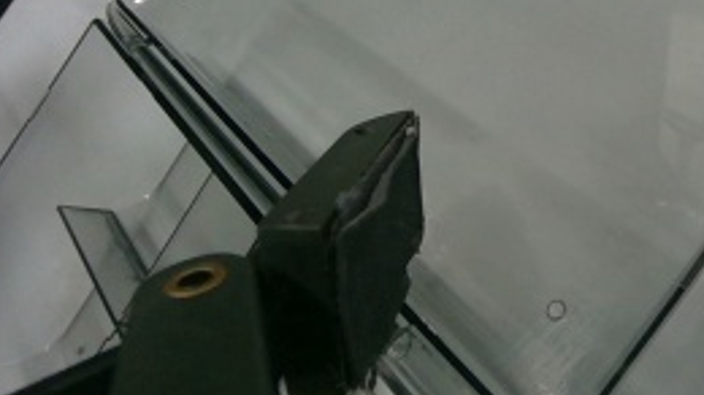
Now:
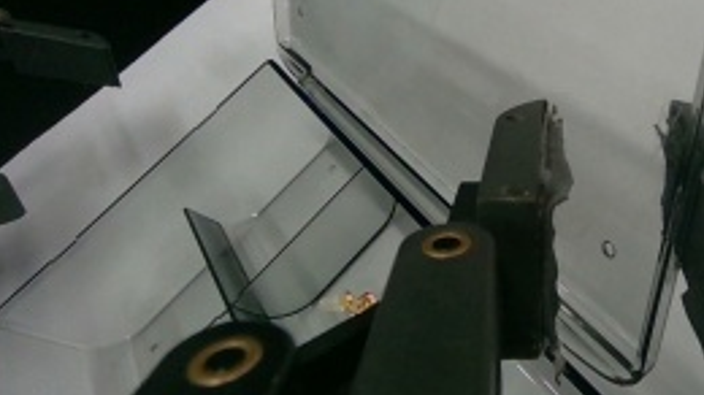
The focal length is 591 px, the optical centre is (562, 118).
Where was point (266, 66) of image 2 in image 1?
[94, 26]
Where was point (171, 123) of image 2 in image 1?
[50, 81]
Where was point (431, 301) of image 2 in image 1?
on the gripper
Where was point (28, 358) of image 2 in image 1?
out of view
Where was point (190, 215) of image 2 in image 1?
[65, 212]
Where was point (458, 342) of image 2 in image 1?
on the gripper
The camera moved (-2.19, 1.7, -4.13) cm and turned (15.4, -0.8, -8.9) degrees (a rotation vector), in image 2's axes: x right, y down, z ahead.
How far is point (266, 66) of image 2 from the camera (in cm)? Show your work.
Same point in image 1: (94, 26)
Lens distortion: small
Without the rotation = (94, 26) rotated by (-15.4, 0.8, 8.9) degrees = (124, 117)
Disparity in x = 124 − 266 = -142 px
Pixels from centre = 124 − 562 = -438 px
Depth = (focal length × move right − pixels from centre × move ahead) ÷ disparity = (591 × (-2.19) − (-438) × (-4.13)) ÷ (-142) = (-1294.29 − 1808.94) ÷ (-142) = -3103.23 ÷ (-142) = 21.9 cm
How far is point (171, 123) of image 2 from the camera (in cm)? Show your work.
Same point in image 1: (50, 81)
Lens distortion: small
Without the rotation = (50, 81) rotated by (-15.4, 0.8, 8.9) degrees = (63, 162)
Disparity in x = 63 − 171 = -108 px
Pixels from centre = 63 − 562 = -499 px
Depth = (focal length × move right − pixels from centre × move ahead) ÷ disparity = (591 × (-2.19) − (-499) × (-4.13)) ÷ (-108) = (-1294.29 − 2060.87) ÷ (-108) = -3355.16 ÷ (-108) = 31.1 cm
